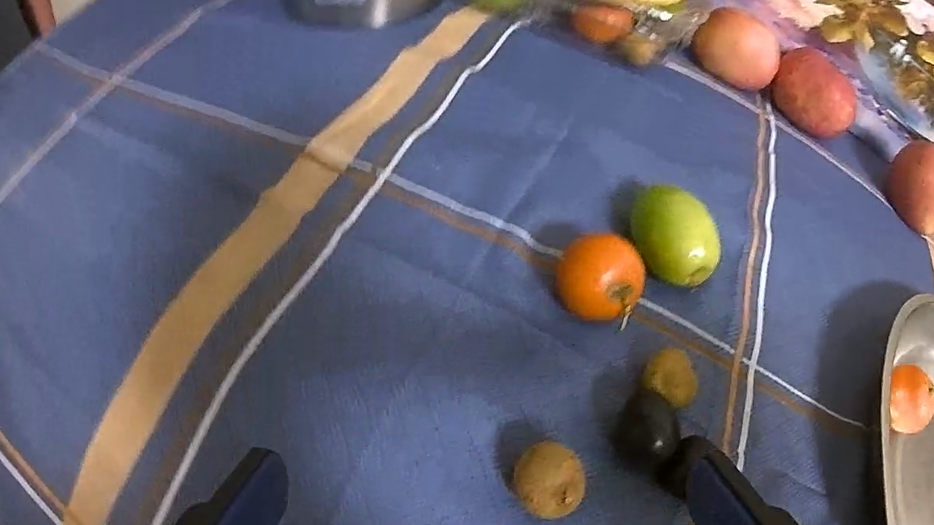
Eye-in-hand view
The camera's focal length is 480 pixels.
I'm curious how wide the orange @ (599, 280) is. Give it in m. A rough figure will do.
0.04m
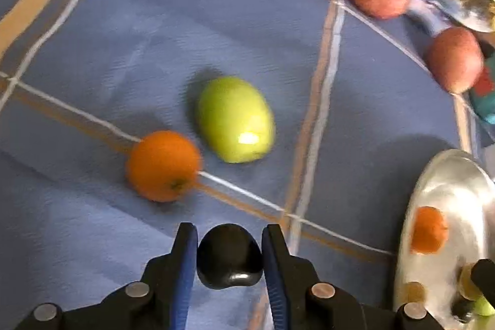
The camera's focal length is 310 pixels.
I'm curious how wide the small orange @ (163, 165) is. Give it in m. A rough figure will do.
0.04m
